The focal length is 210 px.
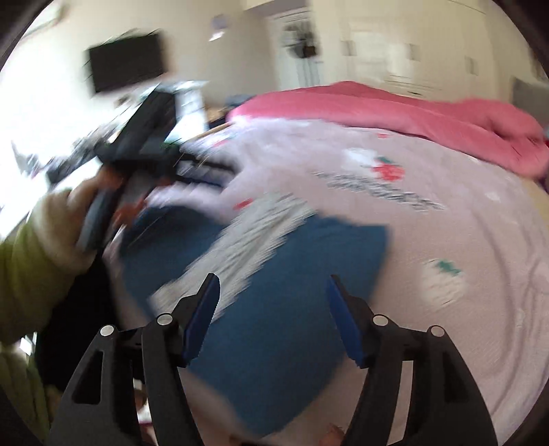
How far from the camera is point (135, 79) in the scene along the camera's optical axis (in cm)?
118.3

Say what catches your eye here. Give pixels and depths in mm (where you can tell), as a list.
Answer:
- wall TV (127, 65)
- pants (285, 329): 166 mm

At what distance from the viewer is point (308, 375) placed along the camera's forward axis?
131 millimetres

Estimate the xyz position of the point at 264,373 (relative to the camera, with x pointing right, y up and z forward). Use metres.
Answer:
(-0.006, -0.118, 0.138)

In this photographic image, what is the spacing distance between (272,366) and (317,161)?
0.42 m

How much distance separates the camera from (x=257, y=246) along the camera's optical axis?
0.735 ft

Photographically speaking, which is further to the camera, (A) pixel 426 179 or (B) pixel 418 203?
(A) pixel 426 179

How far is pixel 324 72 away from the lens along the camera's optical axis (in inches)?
83.00

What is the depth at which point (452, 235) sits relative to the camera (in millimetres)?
213

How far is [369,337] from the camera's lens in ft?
0.21

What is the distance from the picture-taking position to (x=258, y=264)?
8.38 inches

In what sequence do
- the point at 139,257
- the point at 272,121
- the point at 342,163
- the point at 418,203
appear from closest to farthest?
the point at 139,257
the point at 418,203
the point at 342,163
the point at 272,121

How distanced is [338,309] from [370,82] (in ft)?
9.24

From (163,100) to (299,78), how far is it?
3.52 m

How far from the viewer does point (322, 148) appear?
511mm

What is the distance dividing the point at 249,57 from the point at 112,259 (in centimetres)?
319.0

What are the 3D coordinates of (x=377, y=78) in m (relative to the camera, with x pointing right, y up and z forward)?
(1.272, 1.788, 1.830)

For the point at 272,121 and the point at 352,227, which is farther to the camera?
the point at 272,121
